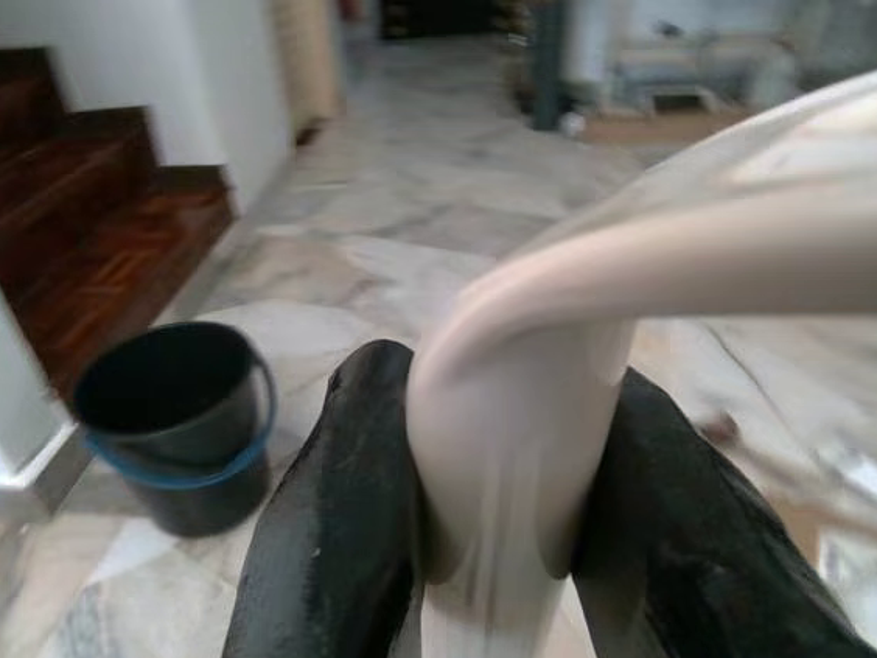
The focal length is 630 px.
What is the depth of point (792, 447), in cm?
110.8
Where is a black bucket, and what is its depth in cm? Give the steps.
Pixel: (198, 427)
Endpoints: (125, 480), (262, 358)
Apparent span = √((262 - 125)² + (480 - 358)²) = 183 px
Actual span ≈ 26.8 cm
Distance = focal length × actual span / apparent span = 630 × 26.8 / 183 = 92.3 cm
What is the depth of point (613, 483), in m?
0.068
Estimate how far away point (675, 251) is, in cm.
5.6
